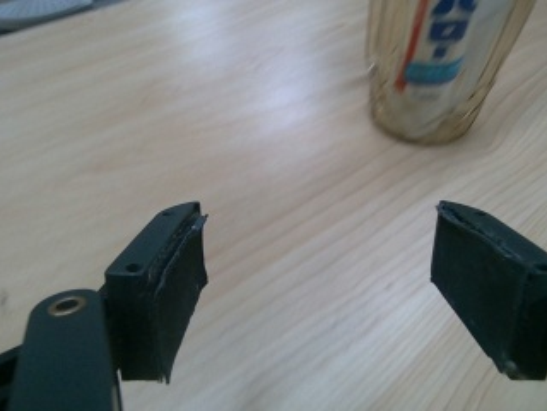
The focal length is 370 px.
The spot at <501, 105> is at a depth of 10.5 inches.
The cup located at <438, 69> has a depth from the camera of 8.1 inches.
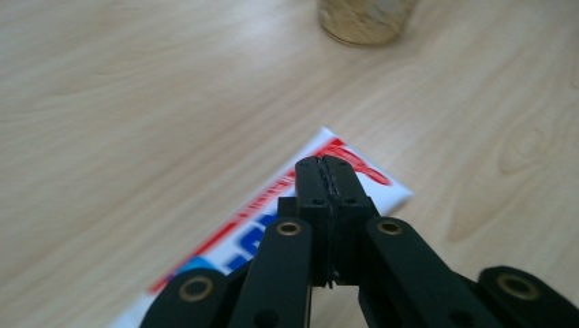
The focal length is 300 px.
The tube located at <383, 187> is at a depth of 6.6 inches.
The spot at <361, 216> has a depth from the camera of 3.0 inches.
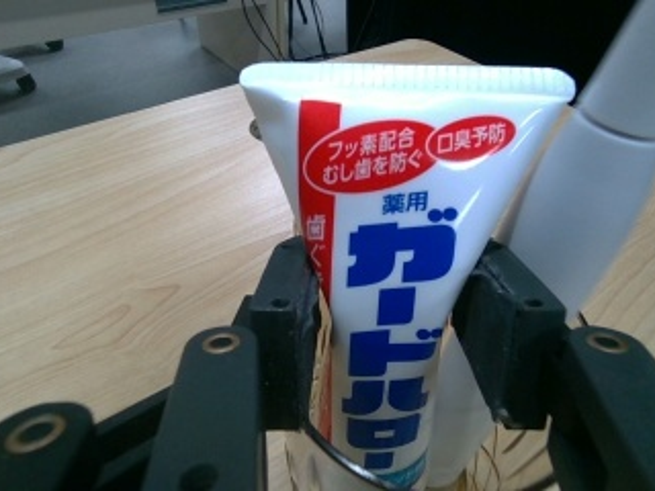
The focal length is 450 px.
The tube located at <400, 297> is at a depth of 3.3 inches.
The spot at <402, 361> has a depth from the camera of 3.6 inches.
